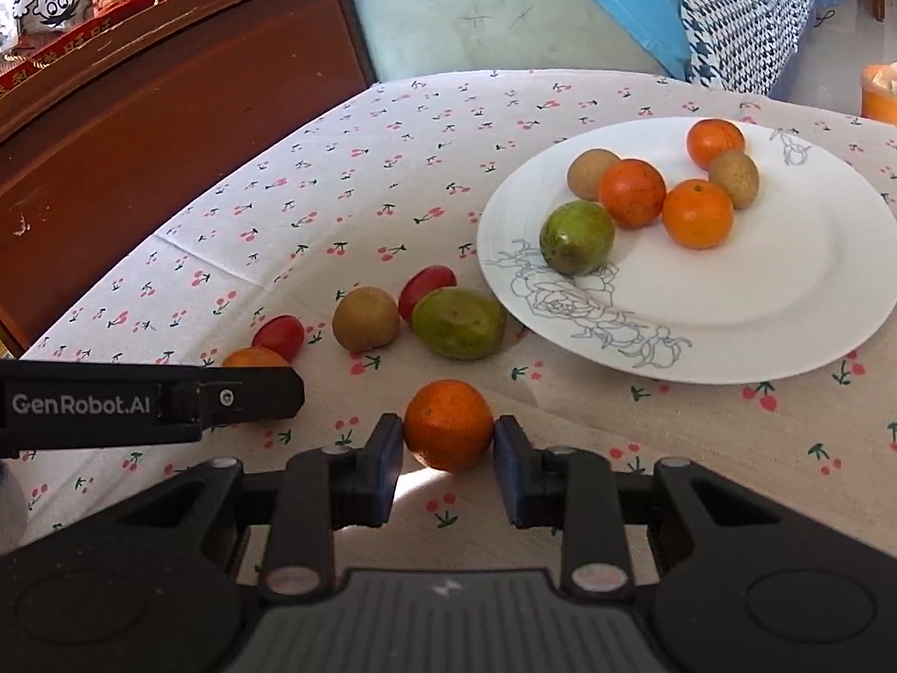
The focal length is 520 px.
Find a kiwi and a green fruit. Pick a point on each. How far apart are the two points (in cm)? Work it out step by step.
Kiwi: pixel (365, 322), depth ≈ 20.9 cm
Green fruit: pixel (458, 322), depth ≈ 19.4 cm
Offset across the image ≈ 3.7 cm
Depth offset = 20.9 − 19.4 = 1.5 cm
Straight-line distance = √(offset across the image² + depth offset²) = √(3.7² + 1.5²) = 4.0 cm
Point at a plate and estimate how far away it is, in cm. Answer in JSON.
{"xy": [807, 274], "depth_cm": 17.8}
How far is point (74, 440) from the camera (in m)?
0.09
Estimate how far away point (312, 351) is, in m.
0.23
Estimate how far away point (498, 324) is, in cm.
19.6
